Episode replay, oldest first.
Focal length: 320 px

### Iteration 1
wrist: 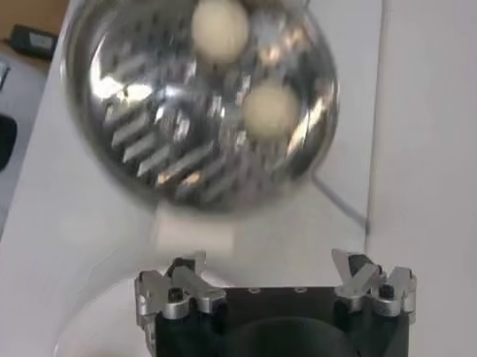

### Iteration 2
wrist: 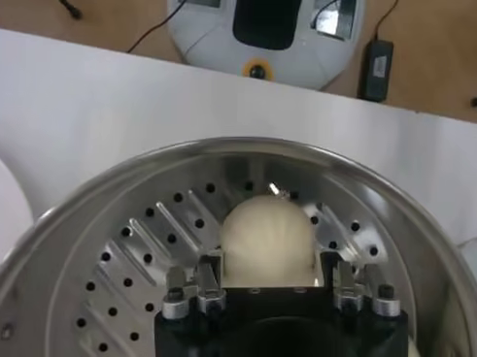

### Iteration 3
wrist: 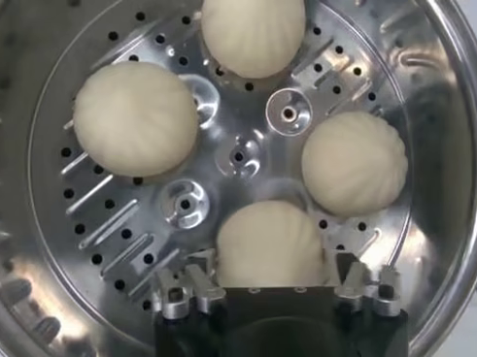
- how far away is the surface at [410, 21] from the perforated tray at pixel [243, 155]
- about 140 mm
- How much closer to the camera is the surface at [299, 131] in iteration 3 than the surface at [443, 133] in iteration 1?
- 426 mm
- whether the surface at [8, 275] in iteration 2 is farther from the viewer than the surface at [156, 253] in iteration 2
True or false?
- false
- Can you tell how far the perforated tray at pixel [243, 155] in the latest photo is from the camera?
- about 223 mm
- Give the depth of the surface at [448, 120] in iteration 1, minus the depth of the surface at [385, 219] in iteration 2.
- 443 mm
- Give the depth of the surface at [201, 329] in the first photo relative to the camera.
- about 137 mm
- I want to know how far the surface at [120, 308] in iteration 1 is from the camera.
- about 473 mm
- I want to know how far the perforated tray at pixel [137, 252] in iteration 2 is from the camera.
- about 237 mm
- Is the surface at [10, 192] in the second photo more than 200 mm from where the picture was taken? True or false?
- true
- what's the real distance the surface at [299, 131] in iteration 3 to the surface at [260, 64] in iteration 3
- about 53 mm
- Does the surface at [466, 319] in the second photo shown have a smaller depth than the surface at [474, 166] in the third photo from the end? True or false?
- true
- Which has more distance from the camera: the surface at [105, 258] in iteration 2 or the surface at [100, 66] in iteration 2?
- the surface at [100, 66] in iteration 2
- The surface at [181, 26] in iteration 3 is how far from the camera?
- about 229 mm
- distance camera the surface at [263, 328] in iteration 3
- about 131 mm
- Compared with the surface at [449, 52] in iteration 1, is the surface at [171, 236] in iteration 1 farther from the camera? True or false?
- false
